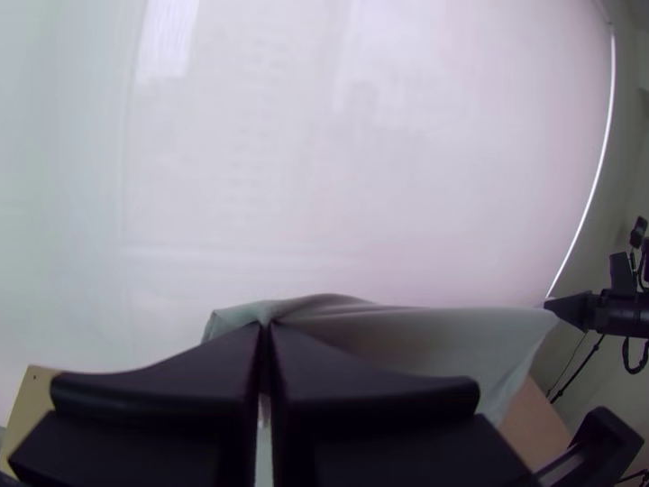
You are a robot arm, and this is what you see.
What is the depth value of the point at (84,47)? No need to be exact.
~9 in
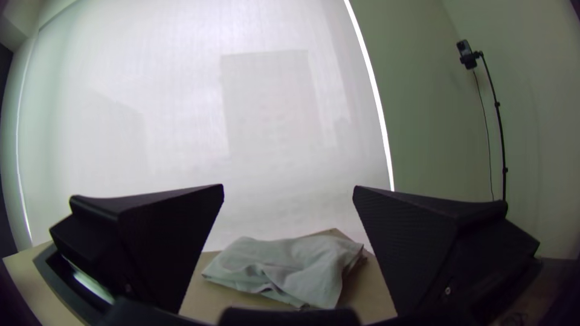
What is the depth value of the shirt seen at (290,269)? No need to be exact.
~12 in
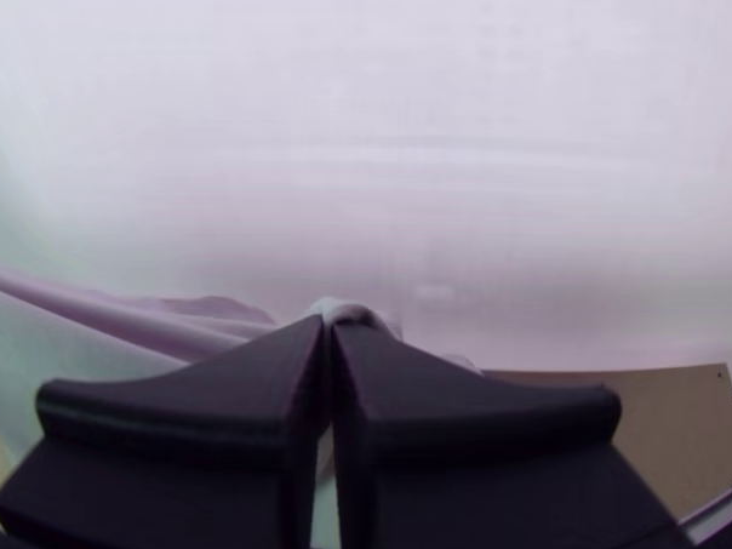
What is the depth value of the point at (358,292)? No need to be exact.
~17 in
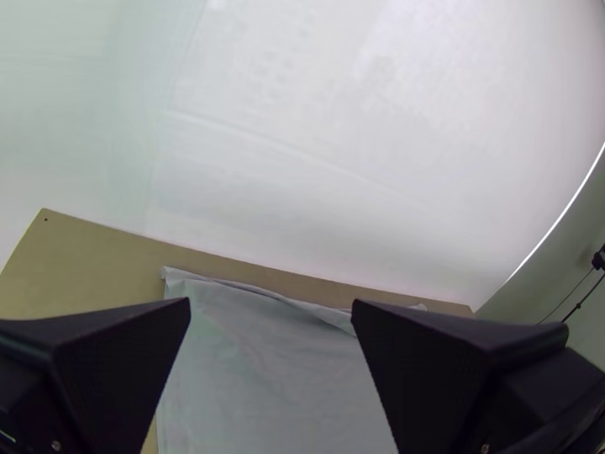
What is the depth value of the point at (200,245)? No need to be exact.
~21 in
